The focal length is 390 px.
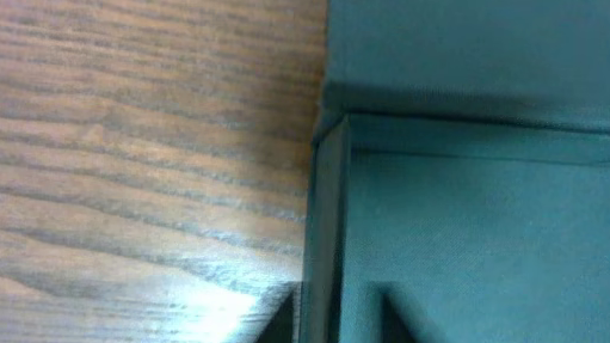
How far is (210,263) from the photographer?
162mm

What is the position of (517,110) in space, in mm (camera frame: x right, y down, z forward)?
(48, -14, 84)

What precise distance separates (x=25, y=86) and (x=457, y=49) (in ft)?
0.54

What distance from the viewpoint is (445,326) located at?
6.43 inches

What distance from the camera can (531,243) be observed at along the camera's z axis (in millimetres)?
164

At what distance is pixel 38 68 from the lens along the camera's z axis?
16.1 cm

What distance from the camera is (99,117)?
0.528 feet

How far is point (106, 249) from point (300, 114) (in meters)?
0.10

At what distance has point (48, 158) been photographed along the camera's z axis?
161 millimetres

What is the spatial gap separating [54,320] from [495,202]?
188 mm

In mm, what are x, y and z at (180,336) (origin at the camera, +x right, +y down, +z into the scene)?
(-50, 67, 162)

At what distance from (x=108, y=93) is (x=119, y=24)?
0.094 ft

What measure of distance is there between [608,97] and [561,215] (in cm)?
9.6

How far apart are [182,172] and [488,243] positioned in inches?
5.24

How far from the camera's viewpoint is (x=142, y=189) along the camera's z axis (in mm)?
161

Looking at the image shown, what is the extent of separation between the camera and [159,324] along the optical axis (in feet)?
0.53

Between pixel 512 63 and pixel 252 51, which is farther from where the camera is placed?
pixel 252 51

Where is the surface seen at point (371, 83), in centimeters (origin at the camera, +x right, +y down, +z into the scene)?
(1.4, -1.9, 8.2)

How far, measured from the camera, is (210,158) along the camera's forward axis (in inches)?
6.37

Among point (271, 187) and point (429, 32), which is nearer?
point (429, 32)

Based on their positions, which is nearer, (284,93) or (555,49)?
(555,49)
